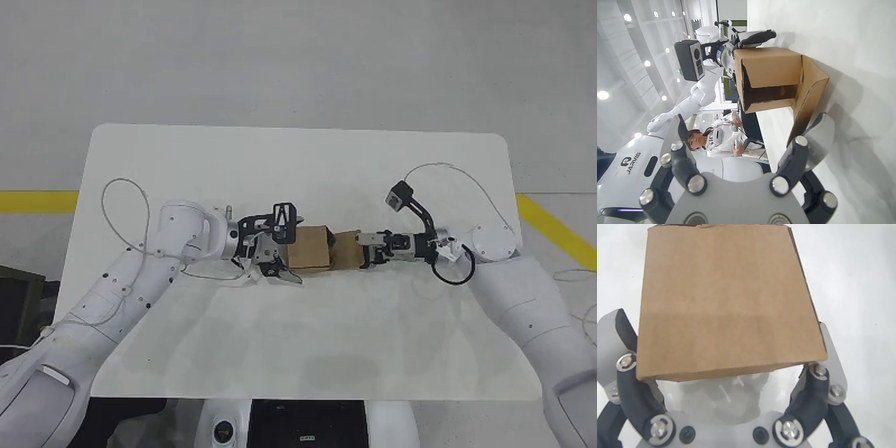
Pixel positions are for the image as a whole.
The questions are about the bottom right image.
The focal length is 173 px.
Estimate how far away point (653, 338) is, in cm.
7.2
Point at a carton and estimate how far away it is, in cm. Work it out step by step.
Position in the image: (722, 294)
Opposite edges: (642, 291), (803, 274)
Size in the image = sqrt((803 - 642)**2 + (291 - 274)**2) = 162 px
Actual size ~ 8.2 cm
Distance = focal length * actual size / size in the image = 173 * 8.2 / 162 = 8.8 cm
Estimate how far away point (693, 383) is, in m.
0.145
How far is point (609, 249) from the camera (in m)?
0.181
